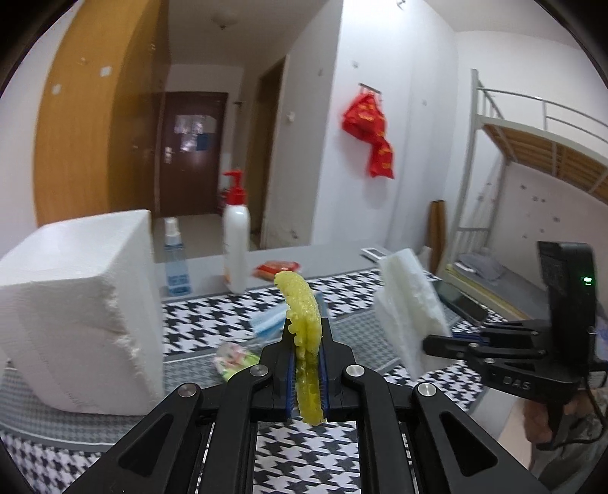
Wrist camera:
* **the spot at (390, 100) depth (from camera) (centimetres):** 134
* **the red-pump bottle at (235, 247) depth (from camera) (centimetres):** 35
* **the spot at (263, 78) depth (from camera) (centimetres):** 202
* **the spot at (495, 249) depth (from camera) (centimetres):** 173
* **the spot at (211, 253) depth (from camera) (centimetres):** 226
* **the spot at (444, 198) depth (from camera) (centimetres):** 214
